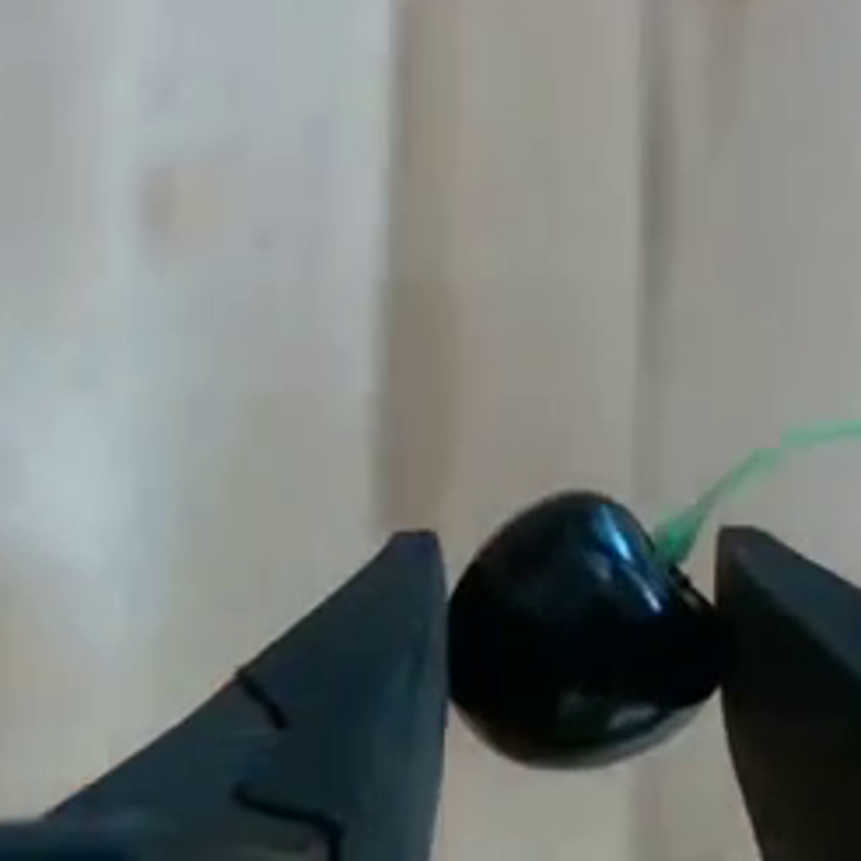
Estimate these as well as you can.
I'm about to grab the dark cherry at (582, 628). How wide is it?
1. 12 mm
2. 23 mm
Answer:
2.
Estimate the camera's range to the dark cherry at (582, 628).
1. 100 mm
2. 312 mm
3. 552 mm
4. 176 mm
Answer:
1.
